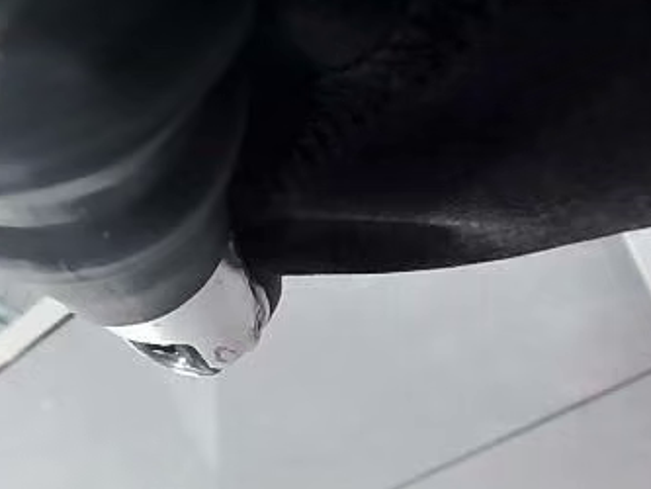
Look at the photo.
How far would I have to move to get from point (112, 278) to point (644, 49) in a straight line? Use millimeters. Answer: 74
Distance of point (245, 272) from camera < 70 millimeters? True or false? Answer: false
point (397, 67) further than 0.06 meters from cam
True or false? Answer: true
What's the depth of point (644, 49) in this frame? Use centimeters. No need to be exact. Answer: 8
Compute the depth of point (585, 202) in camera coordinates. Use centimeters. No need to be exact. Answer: 9
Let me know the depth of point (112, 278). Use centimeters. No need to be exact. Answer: 7
